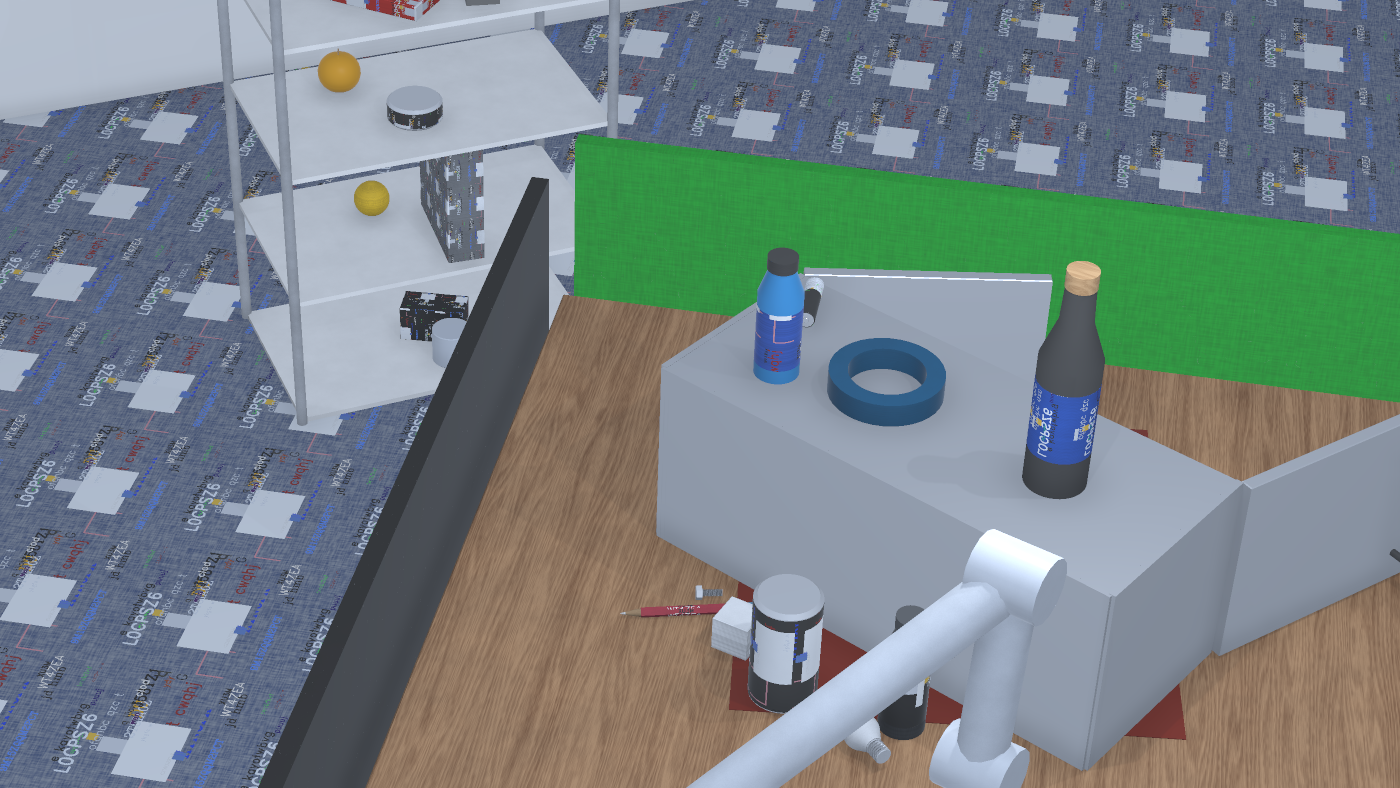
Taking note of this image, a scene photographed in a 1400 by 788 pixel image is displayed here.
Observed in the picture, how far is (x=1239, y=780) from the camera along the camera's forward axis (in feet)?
8.135

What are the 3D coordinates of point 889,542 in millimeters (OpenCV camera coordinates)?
(177, 138, 2515)

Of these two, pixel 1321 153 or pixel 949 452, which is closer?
pixel 949 452

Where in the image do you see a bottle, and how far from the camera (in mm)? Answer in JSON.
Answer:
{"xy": [1066, 392], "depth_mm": 2400}

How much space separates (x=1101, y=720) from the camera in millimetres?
2457

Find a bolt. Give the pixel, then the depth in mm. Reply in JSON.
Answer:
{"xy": [707, 592], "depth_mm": 2658}

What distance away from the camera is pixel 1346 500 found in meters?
2.598

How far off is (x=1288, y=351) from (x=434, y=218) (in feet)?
5.285

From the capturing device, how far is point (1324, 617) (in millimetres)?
2672

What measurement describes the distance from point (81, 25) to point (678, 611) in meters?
2.677

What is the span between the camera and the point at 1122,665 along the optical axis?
2.442 m

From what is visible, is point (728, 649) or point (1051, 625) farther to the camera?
point (728, 649)

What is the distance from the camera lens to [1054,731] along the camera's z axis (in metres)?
2.482

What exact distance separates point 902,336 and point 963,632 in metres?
0.624

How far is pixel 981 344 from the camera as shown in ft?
9.225

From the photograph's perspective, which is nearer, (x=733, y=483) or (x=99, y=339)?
(x=733, y=483)

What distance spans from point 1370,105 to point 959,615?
3330 millimetres

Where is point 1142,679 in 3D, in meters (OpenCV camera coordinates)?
(0.410, 0.265, 2.499)

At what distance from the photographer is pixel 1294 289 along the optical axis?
3.039 m
